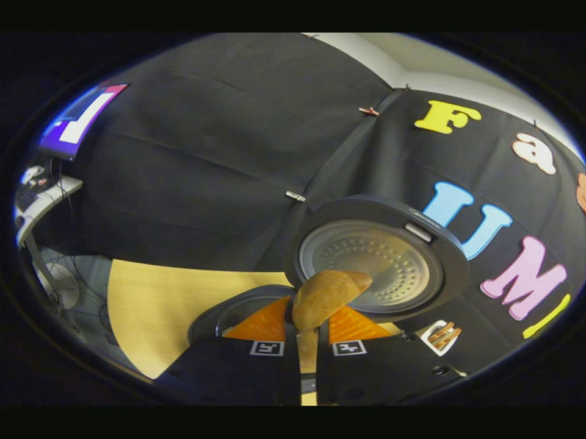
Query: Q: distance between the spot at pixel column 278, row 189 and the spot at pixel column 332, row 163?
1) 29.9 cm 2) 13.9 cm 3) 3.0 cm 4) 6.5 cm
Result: 1
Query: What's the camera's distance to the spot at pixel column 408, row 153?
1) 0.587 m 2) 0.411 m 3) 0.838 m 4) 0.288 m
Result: 1
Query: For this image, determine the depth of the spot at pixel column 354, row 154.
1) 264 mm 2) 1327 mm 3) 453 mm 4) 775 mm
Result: 4
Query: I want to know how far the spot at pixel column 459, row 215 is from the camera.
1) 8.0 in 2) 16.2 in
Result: 2
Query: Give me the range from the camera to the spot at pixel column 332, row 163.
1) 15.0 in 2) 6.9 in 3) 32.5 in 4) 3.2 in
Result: 3
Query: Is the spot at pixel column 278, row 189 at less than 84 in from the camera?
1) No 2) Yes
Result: 2
